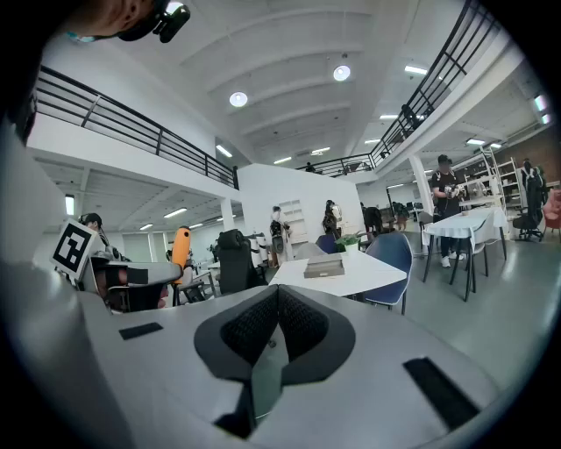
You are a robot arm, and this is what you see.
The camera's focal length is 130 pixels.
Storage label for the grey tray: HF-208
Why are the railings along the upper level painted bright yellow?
They aren't yellow; they're black.
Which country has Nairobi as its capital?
Kenya
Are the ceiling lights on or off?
The ceiling lights are on.
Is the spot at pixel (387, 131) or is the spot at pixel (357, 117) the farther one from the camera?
the spot at pixel (357, 117)
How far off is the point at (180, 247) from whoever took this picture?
0.6 ft
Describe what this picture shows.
A fisheye view from a gripper looks across a large, bright indoor workspace with tables, chairs, several people and an upper level with railings.
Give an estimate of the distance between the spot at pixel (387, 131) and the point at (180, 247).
19.1 ft
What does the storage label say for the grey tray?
The storage label for the grey tray says HF-208.
